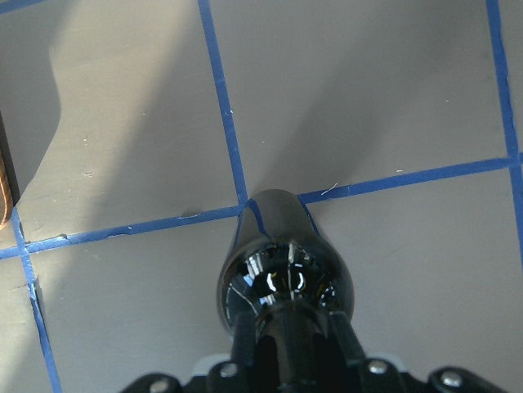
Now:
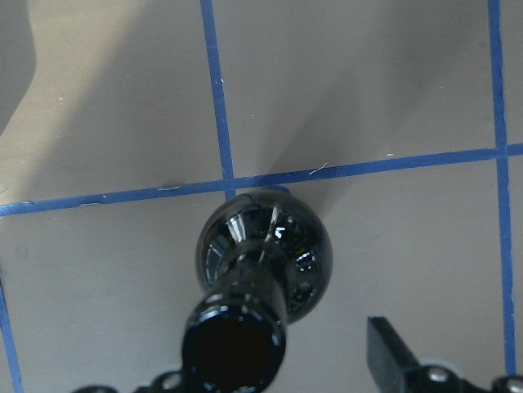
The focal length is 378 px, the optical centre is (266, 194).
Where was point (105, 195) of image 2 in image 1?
[130, 226]
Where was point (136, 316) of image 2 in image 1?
[165, 339]
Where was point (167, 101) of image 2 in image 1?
[181, 134]
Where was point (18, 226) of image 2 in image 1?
[54, 259]
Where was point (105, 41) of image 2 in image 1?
[121, 84]
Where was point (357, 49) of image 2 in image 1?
[359, 71]
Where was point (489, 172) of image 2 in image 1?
[503, 181]
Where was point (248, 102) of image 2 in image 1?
[257, 130]
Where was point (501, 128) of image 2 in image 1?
[511, 137]
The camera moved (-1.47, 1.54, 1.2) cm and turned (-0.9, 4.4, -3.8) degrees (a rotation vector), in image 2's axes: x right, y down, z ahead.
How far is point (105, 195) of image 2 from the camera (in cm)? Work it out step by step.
Same point in image 1: (130, 226)
Lens distortion: small
Corrected for the turn = (130, 226) rotated by (0.9, -4.4, 3.8) degrees = (95, 211)
Disparity in y = 211 - 195 = 16 px
Pixels from centre = 211 - 194 = 17 px
Depth = (focal length * move down - pixels from centre * move ahead) / disparity = (378 * 1.54 - 17 * 1.2) / 16 = (582.12 - 20.4) / 16 = 561.72 / 16 = 35.1 cm
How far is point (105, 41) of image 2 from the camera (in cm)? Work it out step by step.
Same point in image 1: (121, 84)
Lens distortion: small
Corrected for the turn = (121, 84) rotated by (0.9, -4.4, 3.8) degrees = (94, 63)
Disparity in y = 63 - 41 = 22 px
Pixels from centre = 63 - 194 = -131 px
Depth = (focal length * move down - pixels from centre * move ahead) / disparity = (378 * 1.54 - (-131) * 1.2) / 22 = (582.12 - (-157.2)) / 22 = 739.32 / 22 = 33.6 cm
